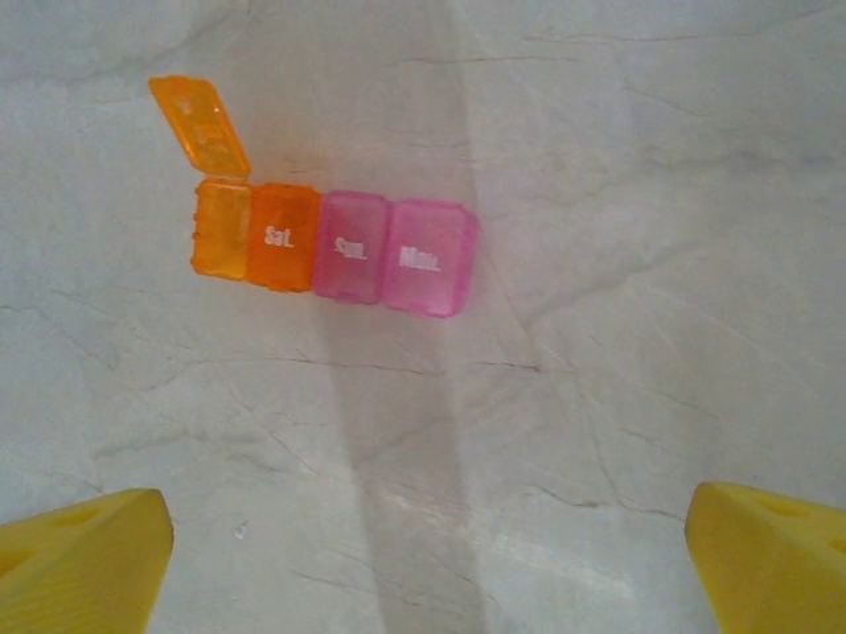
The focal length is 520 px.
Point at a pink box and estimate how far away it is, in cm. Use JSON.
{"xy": [432, 234], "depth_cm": 17.8}
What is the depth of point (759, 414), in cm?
17.1
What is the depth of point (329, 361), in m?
0.22
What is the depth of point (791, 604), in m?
0.07
